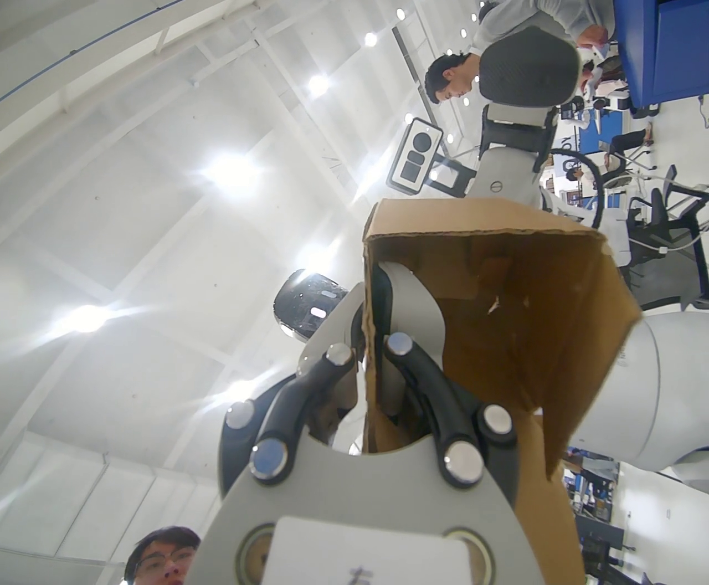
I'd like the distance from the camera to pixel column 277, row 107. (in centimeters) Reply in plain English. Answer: Roughly 376 centimetres from the viewpoint.
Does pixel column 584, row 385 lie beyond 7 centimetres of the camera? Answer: yes
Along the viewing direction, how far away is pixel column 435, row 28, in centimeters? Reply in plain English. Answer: About 519 centimetres from the camera.
